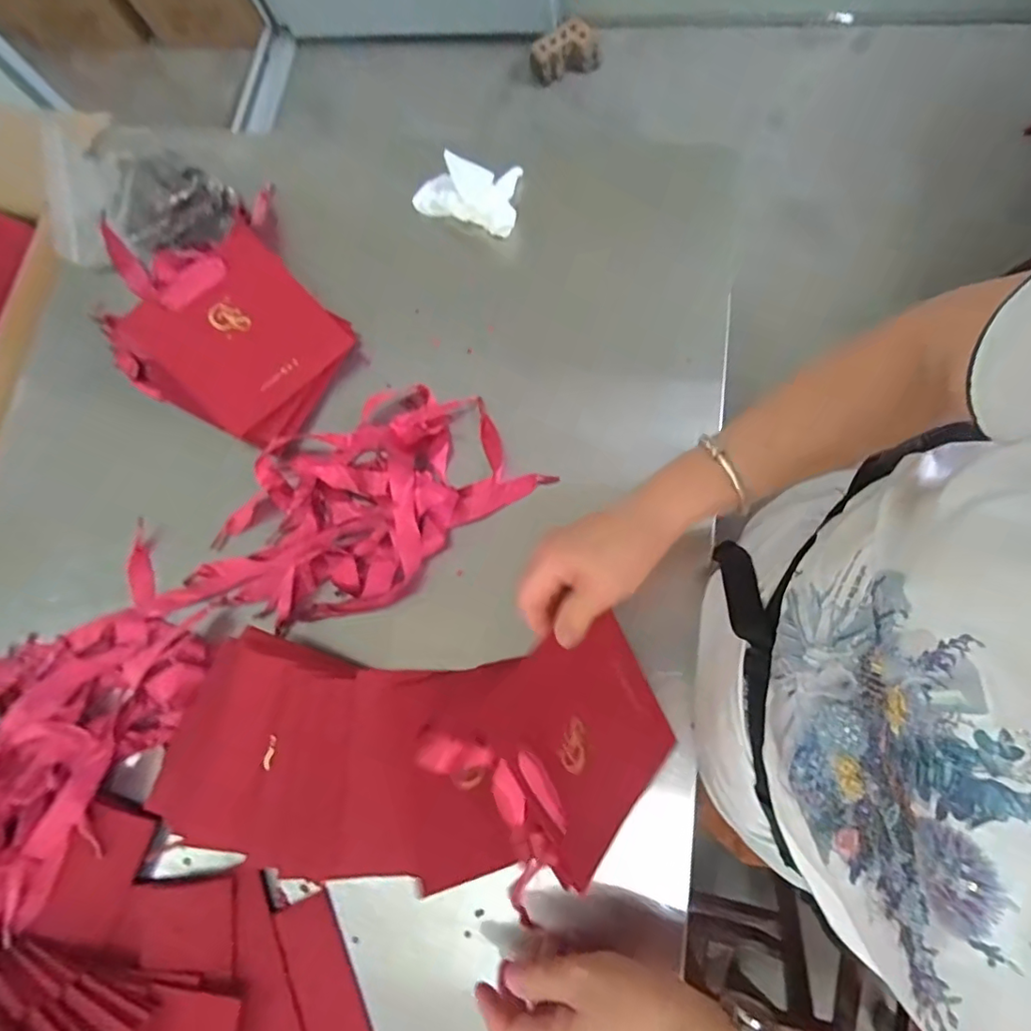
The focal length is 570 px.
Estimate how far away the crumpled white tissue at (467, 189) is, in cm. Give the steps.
Endpoints: (416, 191), (516, 222)
Real span ≈ 10.6 cm
Span in the image = √((516 - 416)² + (222 - 191)²) = 105 px
Distance from the camera = focal length · real span / span in the image = 570 · 10.6 / 105 = 57.5 cm
